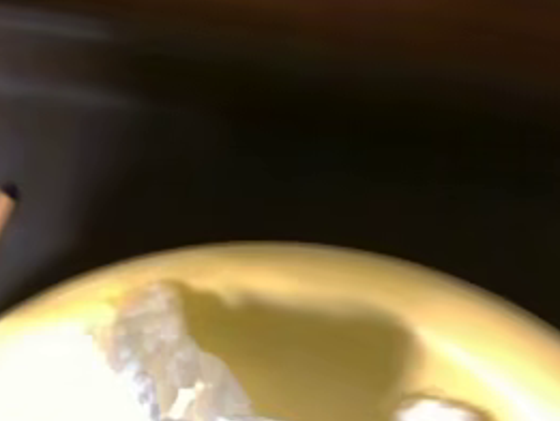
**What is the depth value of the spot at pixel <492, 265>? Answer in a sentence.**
The distance between the lens and the spot at pixel <492, 265> is 15.8 cm.

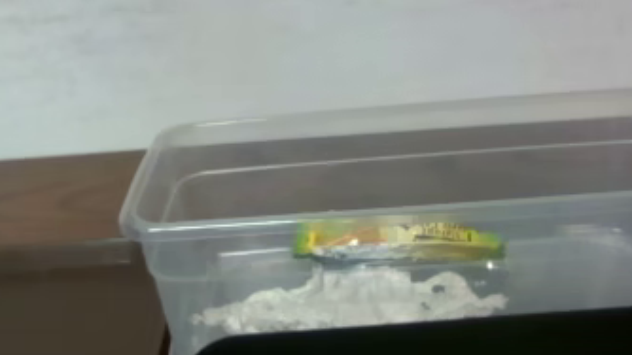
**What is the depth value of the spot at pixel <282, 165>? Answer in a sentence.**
The distance between the lens and the spot at pixel <282, 165> is 39.9 cm.

